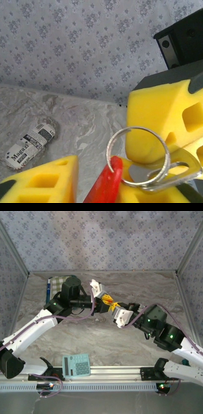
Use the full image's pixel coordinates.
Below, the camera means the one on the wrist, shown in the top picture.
Is the flat silver key @ (168, 172) within a radius of 2 cm around the gripper fingertips?
No

How distant is the red key @ (103, 185) from the gripper fingertips (centimetres)? No need to be exact.
3 cm

Does the small rolled printed packet @ (31, 144) lie closer than 57 cm to the tips of the claw?
Yes

